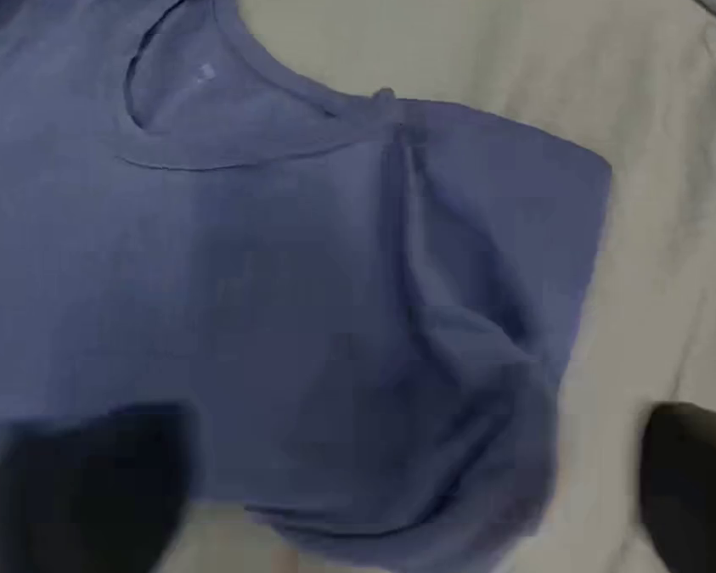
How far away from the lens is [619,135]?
17.3 centimetres

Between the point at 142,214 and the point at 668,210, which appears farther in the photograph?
the point at 142,214

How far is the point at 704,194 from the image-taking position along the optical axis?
15.7 cm

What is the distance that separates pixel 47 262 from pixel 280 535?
19.3cm

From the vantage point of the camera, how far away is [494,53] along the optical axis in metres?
0.199

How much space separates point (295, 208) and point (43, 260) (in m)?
0.156

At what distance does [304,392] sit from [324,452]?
24 mm

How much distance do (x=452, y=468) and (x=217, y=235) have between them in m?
0.143

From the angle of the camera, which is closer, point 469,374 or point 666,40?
point 469,374

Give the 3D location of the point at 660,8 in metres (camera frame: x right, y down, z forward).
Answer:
(0.166, -0.148, 0.198)

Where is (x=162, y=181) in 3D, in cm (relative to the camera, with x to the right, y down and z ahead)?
(-10.2, -5.1, 23.3)

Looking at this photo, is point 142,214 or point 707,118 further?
point 142,214

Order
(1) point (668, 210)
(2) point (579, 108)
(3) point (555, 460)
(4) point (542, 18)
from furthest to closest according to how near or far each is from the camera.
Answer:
(4) point (542, 18), (2) point (579, 108), (1) point (668, 210), (3) point (555, 460)

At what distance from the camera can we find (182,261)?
219 millimetres

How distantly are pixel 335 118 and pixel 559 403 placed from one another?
13.8 cm

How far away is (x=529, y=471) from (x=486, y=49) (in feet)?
0.592

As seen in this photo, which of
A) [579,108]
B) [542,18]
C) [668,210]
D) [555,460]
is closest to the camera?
[555,460]

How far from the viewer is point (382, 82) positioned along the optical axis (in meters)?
0.201

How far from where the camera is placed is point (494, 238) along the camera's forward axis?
6.17 inches

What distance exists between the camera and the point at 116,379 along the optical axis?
0.205 meters

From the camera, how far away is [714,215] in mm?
153

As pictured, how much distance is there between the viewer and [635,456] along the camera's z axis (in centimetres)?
13.1

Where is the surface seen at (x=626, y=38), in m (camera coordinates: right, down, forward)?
(0.134, -0.121, 0.193)
